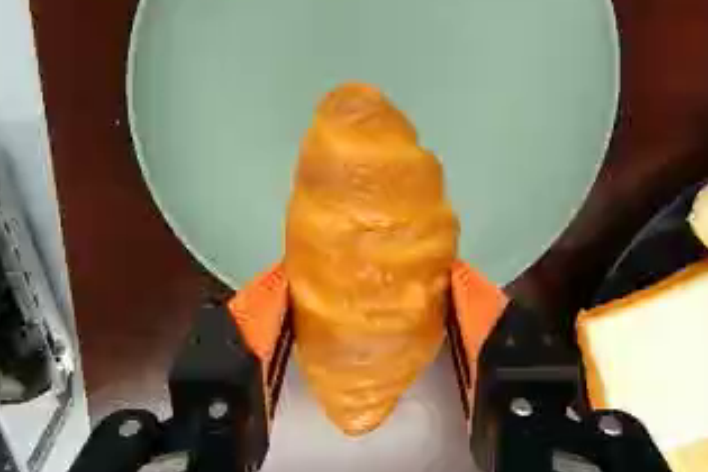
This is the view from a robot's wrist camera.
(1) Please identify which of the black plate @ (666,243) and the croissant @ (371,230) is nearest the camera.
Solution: croissant
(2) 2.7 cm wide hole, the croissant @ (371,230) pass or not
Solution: No.
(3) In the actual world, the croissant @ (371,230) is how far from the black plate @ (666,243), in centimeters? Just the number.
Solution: 26.2
